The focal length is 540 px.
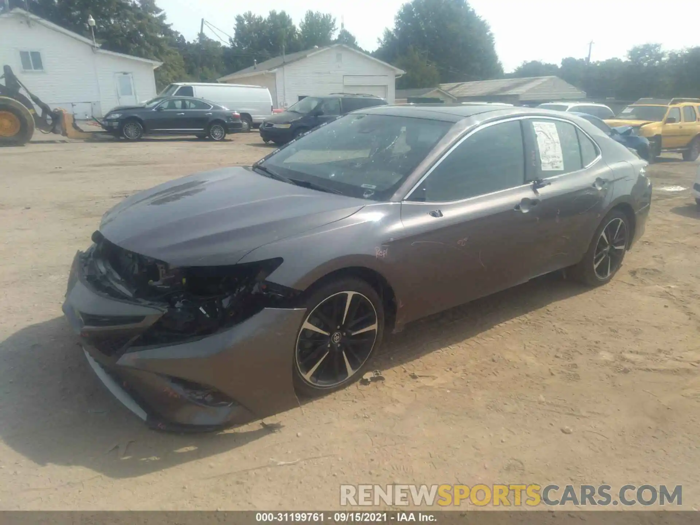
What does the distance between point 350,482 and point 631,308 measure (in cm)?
332

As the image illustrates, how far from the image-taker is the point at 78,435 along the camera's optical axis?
2.87 meters

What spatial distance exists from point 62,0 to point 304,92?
2763 centimetres

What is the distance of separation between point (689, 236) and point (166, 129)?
16874mm

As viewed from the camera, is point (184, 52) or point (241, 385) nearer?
point (241, 385)

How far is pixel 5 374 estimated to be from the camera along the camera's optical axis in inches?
133

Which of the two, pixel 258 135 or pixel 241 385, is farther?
pixel 258 135

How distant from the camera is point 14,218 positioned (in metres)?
7.00

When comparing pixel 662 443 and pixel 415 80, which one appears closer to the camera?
pixel 662 443

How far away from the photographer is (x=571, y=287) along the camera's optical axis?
5.20 metres

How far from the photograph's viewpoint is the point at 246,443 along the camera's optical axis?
287 centimetres

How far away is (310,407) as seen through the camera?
3217 mm

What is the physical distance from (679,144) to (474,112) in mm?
14912

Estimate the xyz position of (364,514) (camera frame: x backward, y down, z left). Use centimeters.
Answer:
(-248, 115, -7)

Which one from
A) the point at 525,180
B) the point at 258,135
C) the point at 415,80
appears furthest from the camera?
the point at 415,80

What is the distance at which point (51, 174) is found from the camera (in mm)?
10820

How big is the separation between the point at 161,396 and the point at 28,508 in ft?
2.32

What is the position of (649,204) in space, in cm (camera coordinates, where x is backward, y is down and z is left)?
(-543, -58, -299)

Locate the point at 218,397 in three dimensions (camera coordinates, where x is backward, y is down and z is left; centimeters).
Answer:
(-278, 69, 67)

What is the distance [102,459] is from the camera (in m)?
2.71

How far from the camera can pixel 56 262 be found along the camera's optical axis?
531 centimetres

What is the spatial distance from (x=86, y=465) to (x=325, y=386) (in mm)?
1303

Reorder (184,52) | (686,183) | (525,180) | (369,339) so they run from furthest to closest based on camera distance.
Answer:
(184,52)
(686,183)
(525,180)
(369,339)
